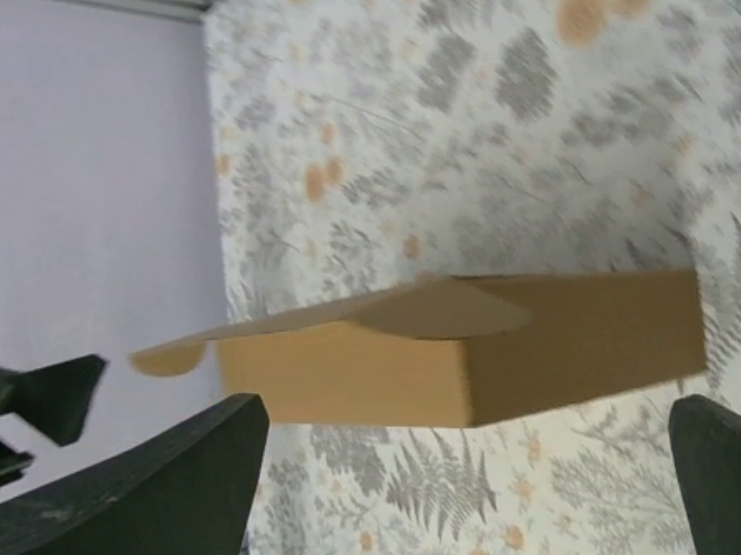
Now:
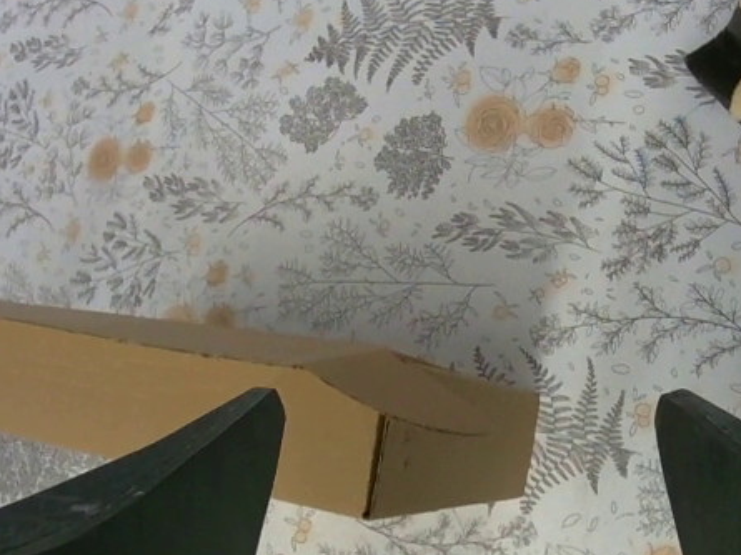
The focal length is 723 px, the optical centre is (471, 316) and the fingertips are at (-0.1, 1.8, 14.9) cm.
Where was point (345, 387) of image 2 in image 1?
[380, 325]
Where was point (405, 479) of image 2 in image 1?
[510, 386]
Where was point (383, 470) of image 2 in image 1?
[478, 383]
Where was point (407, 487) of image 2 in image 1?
[514, 393]
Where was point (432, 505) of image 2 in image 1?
[551, 402]
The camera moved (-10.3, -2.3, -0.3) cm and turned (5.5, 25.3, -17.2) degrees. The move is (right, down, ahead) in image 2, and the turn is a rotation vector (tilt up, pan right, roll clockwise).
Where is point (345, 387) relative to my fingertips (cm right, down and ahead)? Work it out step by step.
Same point in image 1: (380, 325)
Lens distortion: small
With the camera's turn undone = (380, 325) rotated by (-5.5, -25.3, 17.2) degrees = (5, 316)
Parallax in x = 5 - 345 = -340 px
Pixels from centre = 5 - 471 = -466 px
Depth = (focal length * move right - pixels from centre * move ahead) / parallax = (723 * (-10.3) - (-466) * (-0.3)) / (-340) = (-7446.9 - 139.8) / (-340) = -7586.7 / (-340) = 22.3 cm
Right of the camera = (x - centre x) * depth / focal length = (345 - 471) * 22.3 / 723 = -3.9 cm
Down from the camera = (y - centre y) * depth / focal length = (387 - 316) * 22.3 / 723 = 2.2 cm
Offset = (right, down, depth) - fingertips = (-3.9, 2.2, 22.3) - (-0.1, 1.8, 14.9) = (-3.8, 0.4, 7.4) cm
Between the fingers? no
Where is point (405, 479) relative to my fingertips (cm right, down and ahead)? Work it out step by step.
Same point in image 1: (510, 386)
Lens distortion: small
With the camera's turn undone = (510, 386) rotated by (-5.5, -25.3, 17.2) degrees = (141, 424)
Parallax in x = 141 - 405 = -264 px
Pixels from centre = 141 - 471 = -330 px
Depth = (focal length * move right - pixels from centre * move ahead) / parallax = (723 * (-10.3) - (-330) * (-0.3)) / (-264) = (-7446.9 - 99) / (-264) = -7545.9 / (-264) = 28.6 cm
Right of the camera = (x - centre x) * depth / focal length = (405 - 471) * 28.6 / 723 = -2.6 cm
Down from the camera = (y - centre y) * depth / focal length = (479 - 316) * 28.6 / 723 = 6.4 cm
Offset = (right, down, depth) - fingertips = (-2.6, 6.4, 28.6) - (-0.1, 1.8, 14.9) = (-2.5, 4.6, 13.7) cm
Between the fingers? no
